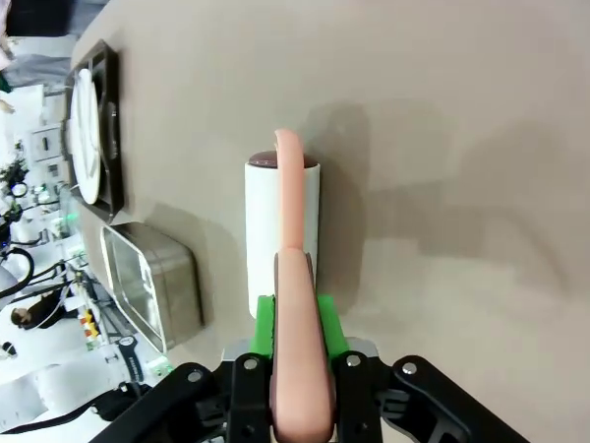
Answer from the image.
(1) camera to pixel (535, 85) longer than camera to pixel (407, 81)? (yes/no)
Solution: no
(2) camera to pixel (400, 64) longer than camera to pixel (487, 8)? (yes/no)
Solution: yes
(3) camera to pixel (286, 126) longer than camera to pixel (295, 196)? (yes/no)
Solution: yes
(4) Give the depth of pixel (140, 53) relative to the camera. Report lengths in centimetres. No need to be exact. Number only.
Solution: 39
(5) Measure pixel (487, 8) to pixel (407, 81), straight line. Report lengths in centimetres. No need to be exact. Number only.
Solution: 6
